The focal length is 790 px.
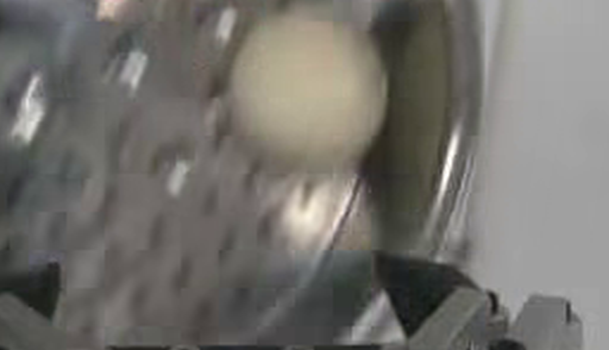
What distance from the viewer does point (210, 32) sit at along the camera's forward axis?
0.367m

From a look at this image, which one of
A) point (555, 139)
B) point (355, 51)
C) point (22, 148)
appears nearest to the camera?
point (22, 148)

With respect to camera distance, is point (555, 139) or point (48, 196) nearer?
point (48, 196)

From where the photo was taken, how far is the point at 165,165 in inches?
14.04

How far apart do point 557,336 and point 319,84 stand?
19.2cm

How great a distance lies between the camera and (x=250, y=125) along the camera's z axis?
35.8 centimetres

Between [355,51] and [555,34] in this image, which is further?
[555,34]

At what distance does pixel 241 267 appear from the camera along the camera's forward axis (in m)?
0.375

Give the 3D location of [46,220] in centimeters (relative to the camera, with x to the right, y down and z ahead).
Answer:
(-11.1, 2.0, 33.0)

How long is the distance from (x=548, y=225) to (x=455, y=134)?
248 millimetres

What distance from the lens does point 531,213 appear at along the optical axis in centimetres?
58.9

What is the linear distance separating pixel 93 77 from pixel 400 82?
5.61 inches

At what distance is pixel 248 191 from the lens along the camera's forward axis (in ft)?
1.237

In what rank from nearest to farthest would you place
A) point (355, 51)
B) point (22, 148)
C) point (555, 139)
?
point (22, 148) → point (355, 51) → point (555, 139)

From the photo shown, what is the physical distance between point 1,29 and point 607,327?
0.397 metres

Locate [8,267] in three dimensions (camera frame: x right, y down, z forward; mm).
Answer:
(-125, 39, 321)

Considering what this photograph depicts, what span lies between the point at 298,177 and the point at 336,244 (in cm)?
3.6

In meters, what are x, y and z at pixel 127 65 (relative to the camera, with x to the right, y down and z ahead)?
(-0.081, -0.049, 0.347)

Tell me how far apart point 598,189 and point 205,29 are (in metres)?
0.311

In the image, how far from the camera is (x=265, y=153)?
1.201 feet

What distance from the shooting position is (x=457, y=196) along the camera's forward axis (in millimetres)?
351

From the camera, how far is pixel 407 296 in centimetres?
20.2

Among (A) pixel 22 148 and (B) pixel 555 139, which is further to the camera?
(B) pixel 555 139
